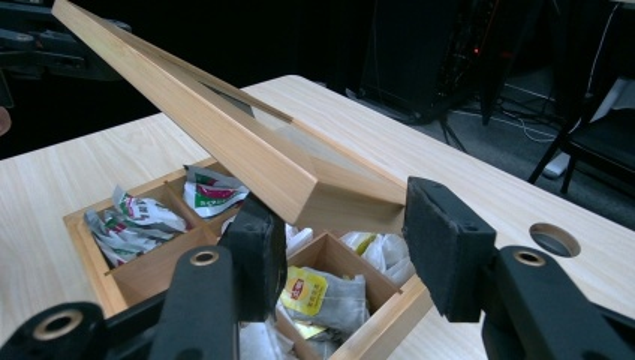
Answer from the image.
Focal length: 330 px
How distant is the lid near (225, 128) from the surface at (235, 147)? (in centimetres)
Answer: 0.7
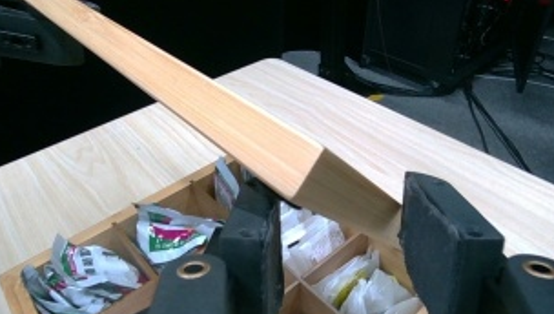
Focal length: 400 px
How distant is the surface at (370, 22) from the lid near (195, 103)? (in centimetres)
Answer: 181.4
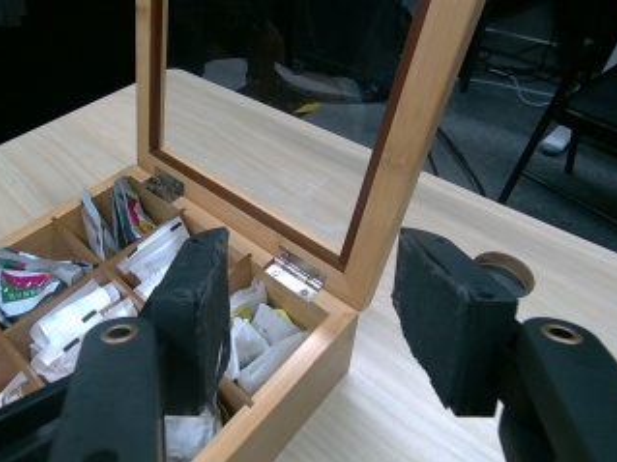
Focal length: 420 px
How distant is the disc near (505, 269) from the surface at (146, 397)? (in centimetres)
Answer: 38.2
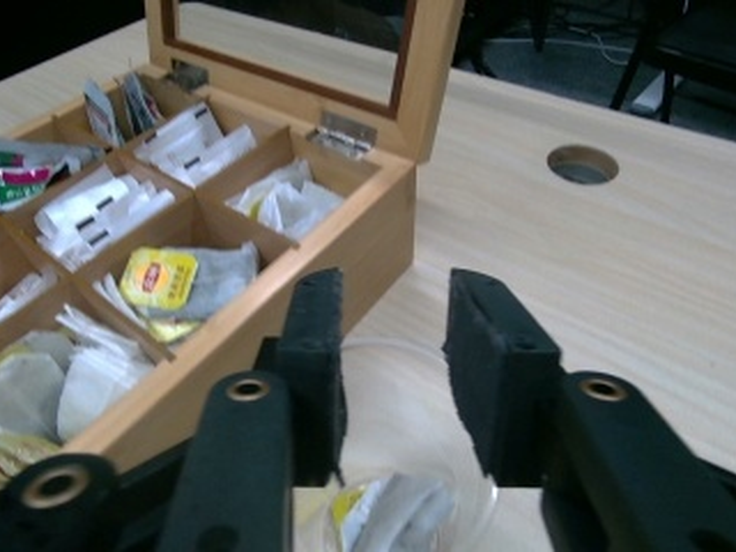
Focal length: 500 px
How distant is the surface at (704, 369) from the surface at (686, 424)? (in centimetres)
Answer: 3.6
